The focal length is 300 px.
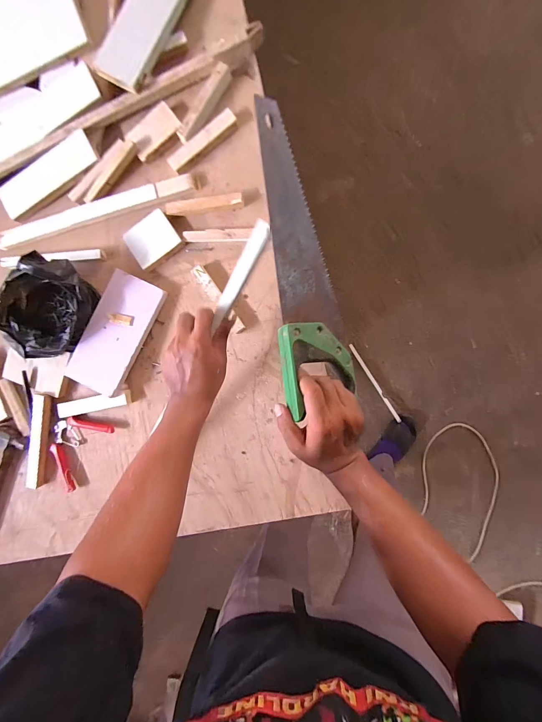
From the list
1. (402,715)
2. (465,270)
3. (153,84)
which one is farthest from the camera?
(465,270)

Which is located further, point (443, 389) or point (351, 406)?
point (443, 389)

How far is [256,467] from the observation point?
0.56 meters

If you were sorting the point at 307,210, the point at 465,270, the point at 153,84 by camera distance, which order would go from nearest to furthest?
the point at 307,210 → the point at 153,84 → the point at 465,270

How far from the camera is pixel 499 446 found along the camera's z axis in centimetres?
114.3

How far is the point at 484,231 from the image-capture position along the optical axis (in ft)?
3.90

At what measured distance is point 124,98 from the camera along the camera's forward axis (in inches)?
20.77

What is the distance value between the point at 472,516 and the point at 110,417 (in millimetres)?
1298

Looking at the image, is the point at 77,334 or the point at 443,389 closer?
the point at 77,334

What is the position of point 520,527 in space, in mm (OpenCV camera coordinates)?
(946, 633, 1145)

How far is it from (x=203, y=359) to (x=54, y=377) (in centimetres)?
36.4

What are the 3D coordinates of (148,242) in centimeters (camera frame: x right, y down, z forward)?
(-22.2, -21.5, 54.7)

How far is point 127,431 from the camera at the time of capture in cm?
58.1

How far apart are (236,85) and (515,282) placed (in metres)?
1.10

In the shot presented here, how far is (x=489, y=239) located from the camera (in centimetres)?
115.8

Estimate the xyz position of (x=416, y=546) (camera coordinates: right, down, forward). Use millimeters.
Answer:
(165, 210, 342)

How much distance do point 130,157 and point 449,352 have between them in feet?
3.83

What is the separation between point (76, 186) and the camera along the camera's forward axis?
55.4 cm

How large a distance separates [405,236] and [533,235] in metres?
0.43

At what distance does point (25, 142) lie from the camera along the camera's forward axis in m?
0.54

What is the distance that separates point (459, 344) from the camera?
3.762 ft

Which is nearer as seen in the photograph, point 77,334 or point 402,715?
point 402,715

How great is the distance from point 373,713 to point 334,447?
0.23 metres
